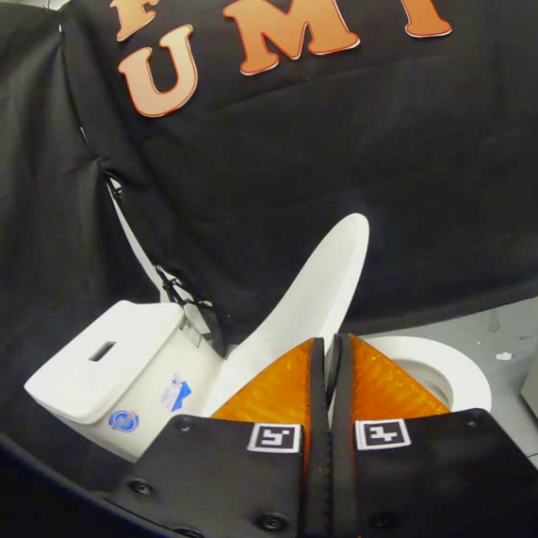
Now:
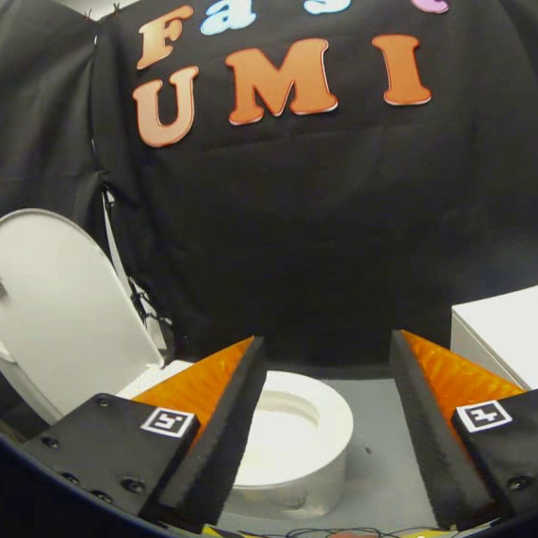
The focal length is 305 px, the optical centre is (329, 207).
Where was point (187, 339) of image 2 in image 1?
[230, 318]
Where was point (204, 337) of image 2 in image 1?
[249, 311]
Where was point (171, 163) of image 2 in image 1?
[179, 131]
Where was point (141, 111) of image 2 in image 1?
[133, 83]
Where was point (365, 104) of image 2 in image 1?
[387, 39]
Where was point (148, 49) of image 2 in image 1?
[125, 20]
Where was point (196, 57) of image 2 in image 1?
[186, 16]
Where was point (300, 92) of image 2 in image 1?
[316, 33]
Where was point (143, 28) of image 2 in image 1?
[115, 2]
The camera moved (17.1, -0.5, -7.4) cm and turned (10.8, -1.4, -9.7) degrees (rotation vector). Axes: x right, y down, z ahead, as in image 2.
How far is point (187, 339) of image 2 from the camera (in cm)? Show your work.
In image 1: (230, 318)
Lens distortion: too large to triangulate
Estimated depth ≈ 125.4 cm
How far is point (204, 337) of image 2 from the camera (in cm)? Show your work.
In image 1: (249, 311)
Lens distortion: too large to triangulate
Estimated depth ≈ 123.5 cm
